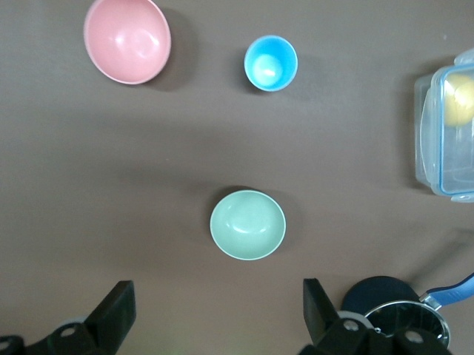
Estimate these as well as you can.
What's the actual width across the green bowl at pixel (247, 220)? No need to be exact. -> About 14cm.
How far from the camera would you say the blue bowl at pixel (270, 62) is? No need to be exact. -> The blue bowl at pixel (270, 62) sits about 48cm away.
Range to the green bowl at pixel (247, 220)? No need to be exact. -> 56cm or so.
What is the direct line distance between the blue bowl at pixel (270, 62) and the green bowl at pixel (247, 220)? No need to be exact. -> I'd say 29cm.
